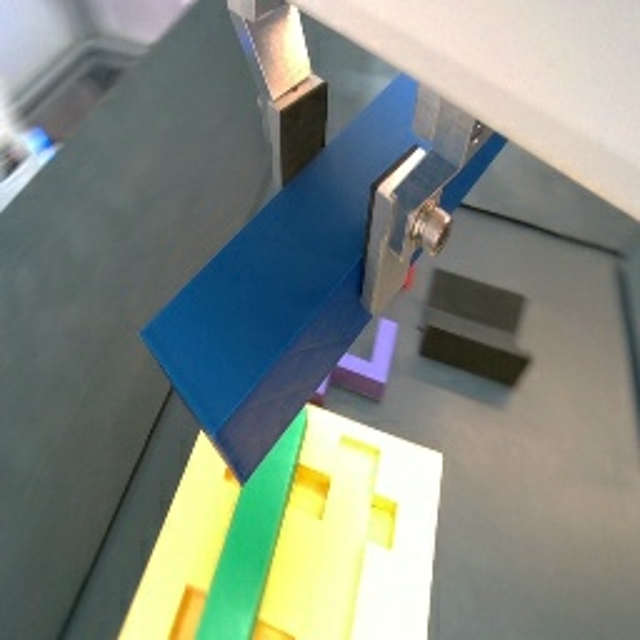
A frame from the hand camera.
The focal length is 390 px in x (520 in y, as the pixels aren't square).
- how far away is the spot at pixel (228,318) from the camera in this shot
A rough figure will do.
- 13 cm
- Which lies at the greater depth: the spot at pixel (383,446) or the spot at pixel (146,138)?
- the spot at pixel (146,138)
- Let me know the depth of the spot at pixel (596,323). A rough figure will do.
- 52 cm
- How far is the spot at pixel (36,398) from me, looking through this camera? A rough figure will do.
- 35 cm
